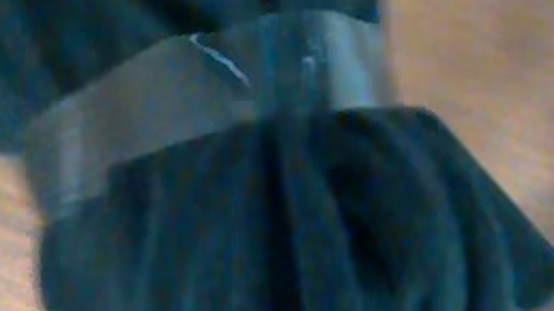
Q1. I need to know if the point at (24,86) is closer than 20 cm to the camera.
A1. No

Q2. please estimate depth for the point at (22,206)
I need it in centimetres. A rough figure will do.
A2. 33 cm

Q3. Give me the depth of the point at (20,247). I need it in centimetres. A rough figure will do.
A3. 33 cm

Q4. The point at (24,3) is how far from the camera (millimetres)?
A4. 308 mm

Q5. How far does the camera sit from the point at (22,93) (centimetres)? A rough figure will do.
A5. 31 cm

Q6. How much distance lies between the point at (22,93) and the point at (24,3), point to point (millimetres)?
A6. 38 mm

